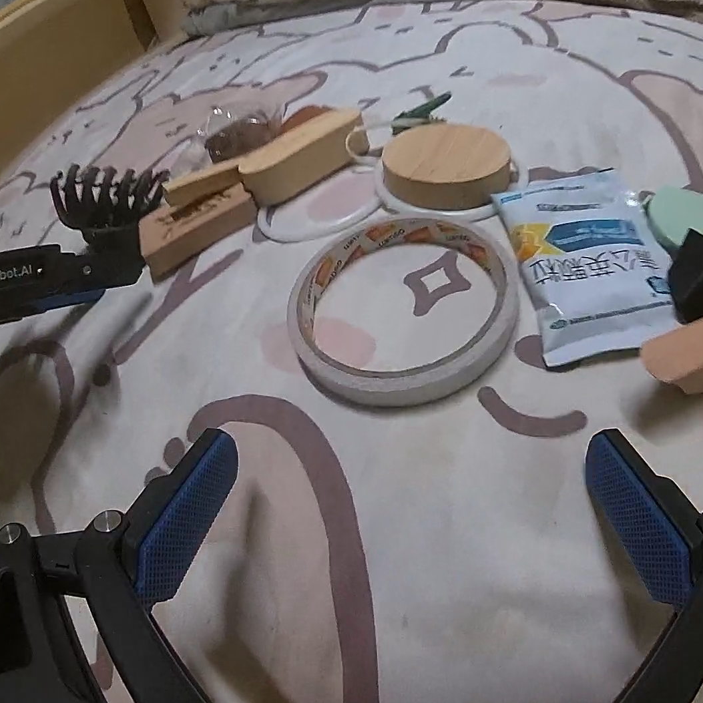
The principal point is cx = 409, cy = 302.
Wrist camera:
Where would the round wooden disc be in the camera's coordinate system (x right, y down, z forward)? Give x, y, z in cm.
1.1, -7.1, 18.9
Estimate the offset from the camera to the tape roll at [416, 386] in cm, expressed along x right, y down, z forward.
0.1, 2.2, 12.9
